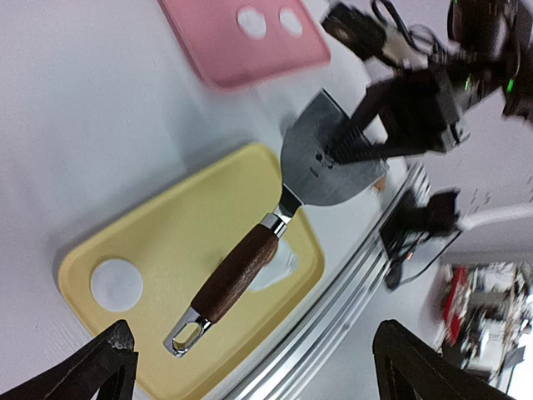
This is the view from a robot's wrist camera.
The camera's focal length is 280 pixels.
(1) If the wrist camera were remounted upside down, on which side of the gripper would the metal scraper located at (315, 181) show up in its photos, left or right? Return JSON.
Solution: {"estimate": "left"}
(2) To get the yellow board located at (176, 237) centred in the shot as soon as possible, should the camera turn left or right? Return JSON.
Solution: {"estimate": "left"}
